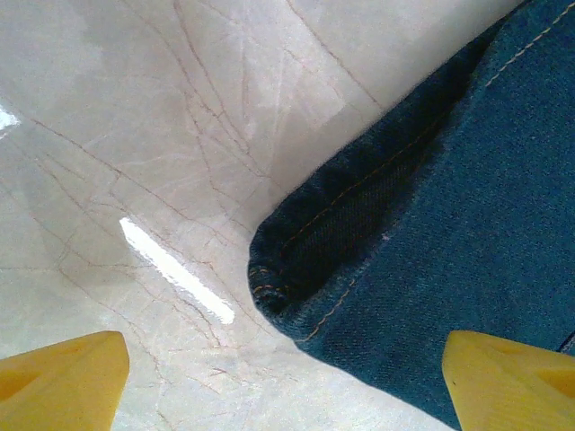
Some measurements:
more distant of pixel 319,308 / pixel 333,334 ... pixel 333,334
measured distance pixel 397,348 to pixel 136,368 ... 10 cm
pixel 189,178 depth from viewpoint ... 10 cm
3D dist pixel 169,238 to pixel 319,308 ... 5 cm
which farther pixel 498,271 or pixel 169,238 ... pixel 498,271
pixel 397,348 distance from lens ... 13 cm
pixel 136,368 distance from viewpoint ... 12 cm
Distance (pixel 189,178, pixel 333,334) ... 7 cm
